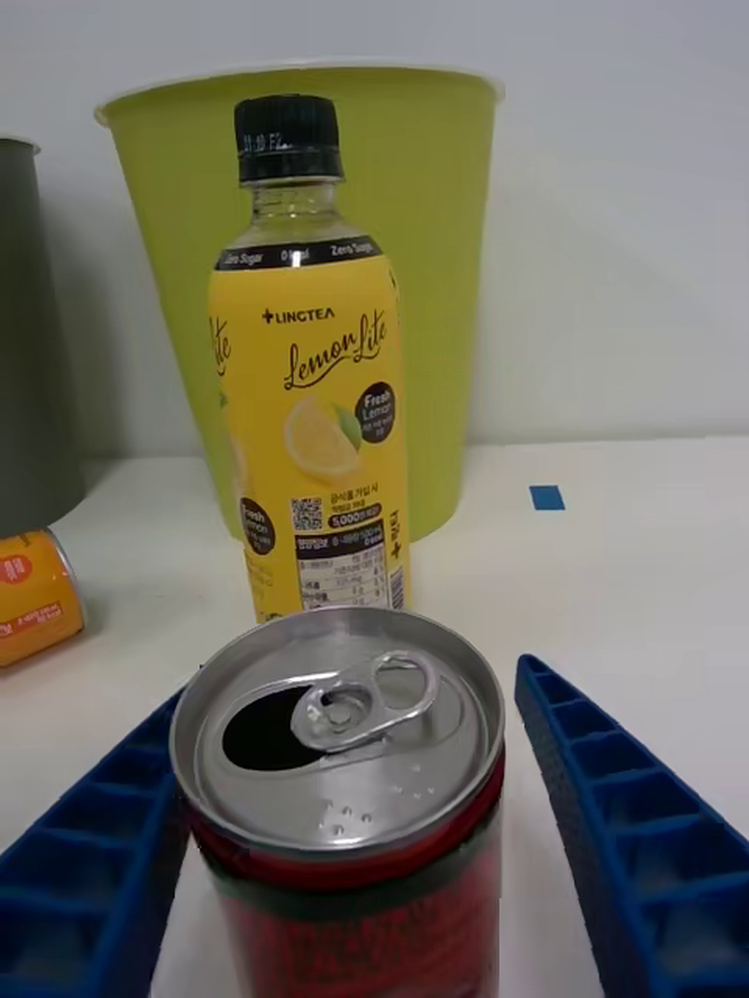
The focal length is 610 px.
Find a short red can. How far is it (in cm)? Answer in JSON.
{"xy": [339, 802], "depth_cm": 8.3}
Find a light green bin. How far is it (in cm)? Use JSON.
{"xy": [417, 164], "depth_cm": 26.2}
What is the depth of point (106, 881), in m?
0.091
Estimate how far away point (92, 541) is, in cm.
38.2
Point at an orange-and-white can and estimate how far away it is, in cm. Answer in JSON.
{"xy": [39, 598], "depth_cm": 26.2}
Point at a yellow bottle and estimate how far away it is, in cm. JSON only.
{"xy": [305, 334], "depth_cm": 17.6}
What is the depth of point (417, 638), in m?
0.112
